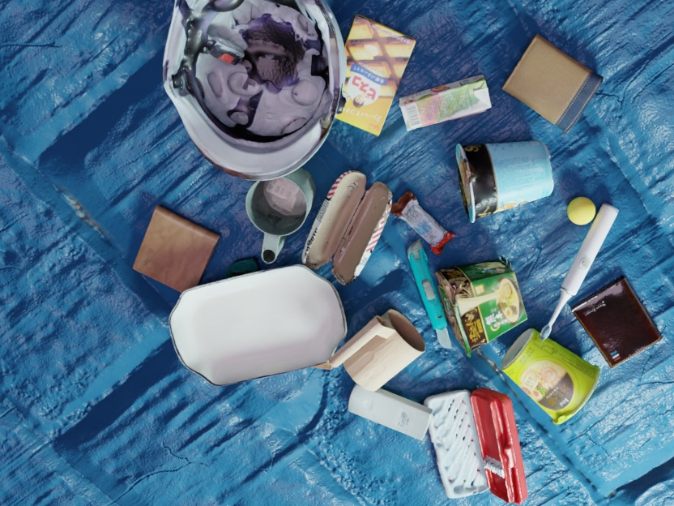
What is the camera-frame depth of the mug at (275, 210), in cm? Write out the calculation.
Edges: (273, 178), (272, 263)
Physical size parallel to the image plane ~ 11.9 cm
Size in pixels = sqrt((273 - 272)**2 + (263 - 178)**2) = 85 px
Focal length ~ 740 px
Depth = focal length * physical size / size in pixels = 740 * 11.9 / 85 = 103.6 cm
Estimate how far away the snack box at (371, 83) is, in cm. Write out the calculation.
Edges: (387, 26), (349, 124)
Physical size parallel to the image plane ~ 14.5 cm
Size in pixels = sqrt((387 - 349)**2 + (124 - 26)**2) = 105 px
Depth = focal length * physical size / size in pixels = 740 * 14.5 / 105 = 102.2 cm
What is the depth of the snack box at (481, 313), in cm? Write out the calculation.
Edges: (445, 268), (469, 355)
Physical size parallel to the image plane ~ 13.3 cm
Size in pixels = sqrt((469 - 445)**2 + (355 - 268)**2) = 90 px
Depth = focal length * physical size / size in pixels = 740 * 13.3 / 90 = 109.4 cm
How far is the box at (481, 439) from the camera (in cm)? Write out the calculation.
Edges: (484, 388), (506, 502)
Physical size parallel to the image plane ~ 18.9 cm
Size in pixels = sqrt((506 - 484)**2 + (502 - 388)**2) = 116 px
Depth = focal length * physical size / size in pixels = 740 * 18.9 / 116 = 120.6 cm
